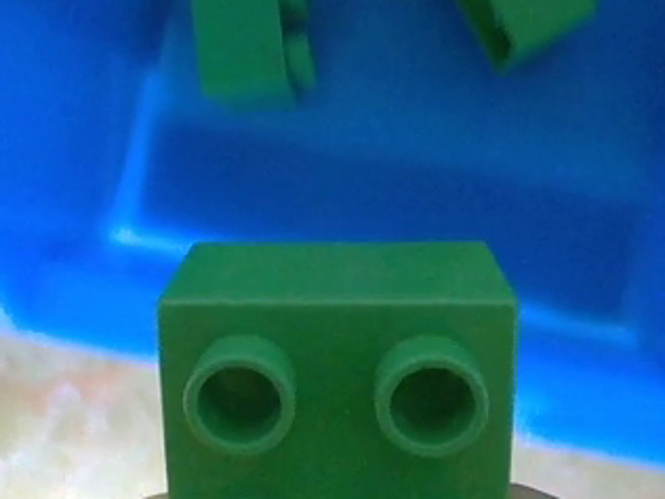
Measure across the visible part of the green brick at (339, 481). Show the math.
Real size ≈ 3.2 cm
Edges: (169, 481), (508, 481)
Apparent size = 508 − 169 = 339 px
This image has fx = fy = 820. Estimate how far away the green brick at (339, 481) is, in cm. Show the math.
Distance = focal length × real size / apparent size = 820 × 3.2 / 339 = 7.7 cm
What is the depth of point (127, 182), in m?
0.204
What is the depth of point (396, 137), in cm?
20.8
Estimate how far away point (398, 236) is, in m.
0.208
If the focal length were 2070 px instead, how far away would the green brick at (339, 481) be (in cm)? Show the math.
Distance = focal length × real size / apparent size = 2070 × 3.2 / 339 = 19.5 cm
